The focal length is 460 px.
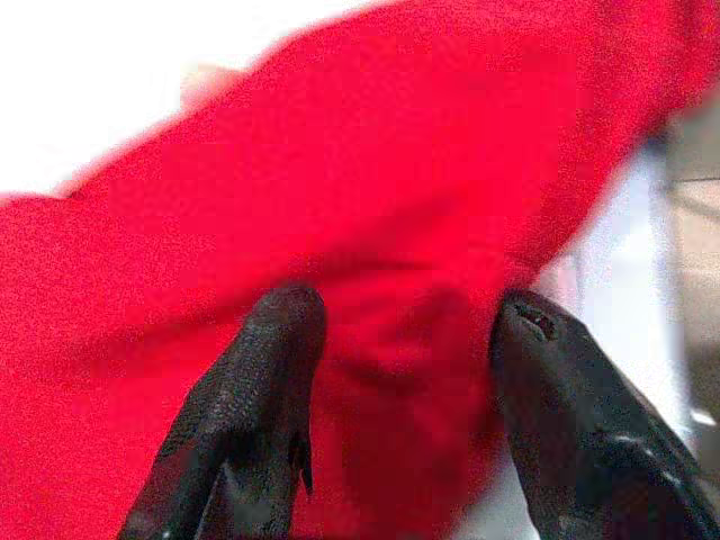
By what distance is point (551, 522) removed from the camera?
2.66 inches

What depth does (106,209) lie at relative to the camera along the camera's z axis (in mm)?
126

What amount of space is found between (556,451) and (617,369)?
1.5 cm

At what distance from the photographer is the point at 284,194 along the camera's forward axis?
111mm

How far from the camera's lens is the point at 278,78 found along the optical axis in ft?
0.375

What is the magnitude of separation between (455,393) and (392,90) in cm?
7.0

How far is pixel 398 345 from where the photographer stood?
103 millimetres

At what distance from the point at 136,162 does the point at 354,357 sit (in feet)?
0.269

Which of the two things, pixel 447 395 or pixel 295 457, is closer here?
pixel 295 457

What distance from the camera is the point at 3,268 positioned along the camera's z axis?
12.9cm

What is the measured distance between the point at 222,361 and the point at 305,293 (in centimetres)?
2.7

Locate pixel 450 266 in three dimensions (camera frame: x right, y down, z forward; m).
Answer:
(0.019, -0.002, 0.099)

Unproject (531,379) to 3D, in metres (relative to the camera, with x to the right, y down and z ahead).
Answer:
(0.028, 0.017, 0.074)

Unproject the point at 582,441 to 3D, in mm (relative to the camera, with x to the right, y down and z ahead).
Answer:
(29, 22, 59)

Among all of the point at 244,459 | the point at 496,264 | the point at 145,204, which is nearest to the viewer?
the point at 244,459

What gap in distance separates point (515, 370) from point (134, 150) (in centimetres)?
11.6

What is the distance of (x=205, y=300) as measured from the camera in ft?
0.365

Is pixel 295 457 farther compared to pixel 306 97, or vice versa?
pixel 306 97

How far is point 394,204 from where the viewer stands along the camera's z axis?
103 millimetres

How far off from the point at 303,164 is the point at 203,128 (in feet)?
0.106

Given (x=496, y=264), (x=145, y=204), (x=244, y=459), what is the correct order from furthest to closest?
(x=145, y=204) → (x=496, y=264) → (x=244, y=459)

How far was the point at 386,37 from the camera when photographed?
105 millimetres
